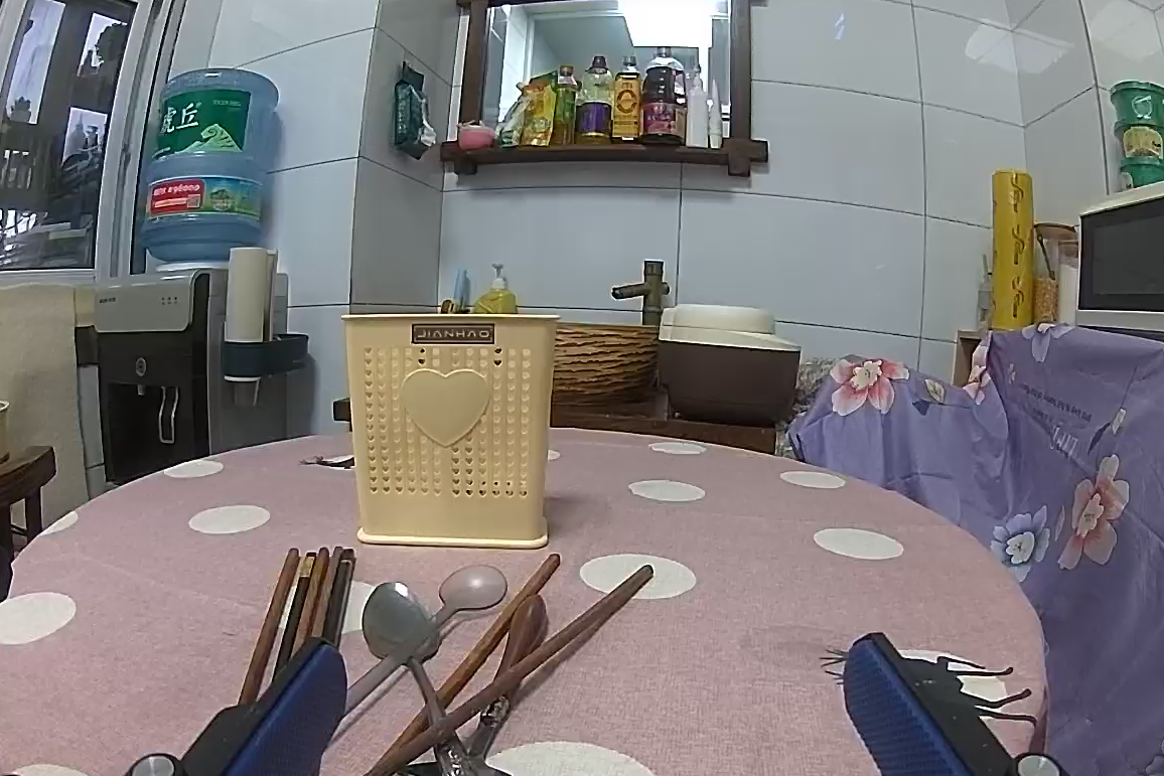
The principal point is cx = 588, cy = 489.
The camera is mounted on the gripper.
Suppose the camera sits at the origin with axes x right, y down, z forward. Where, in cm, is the heart? (-9.5, -3.6, 38.6)
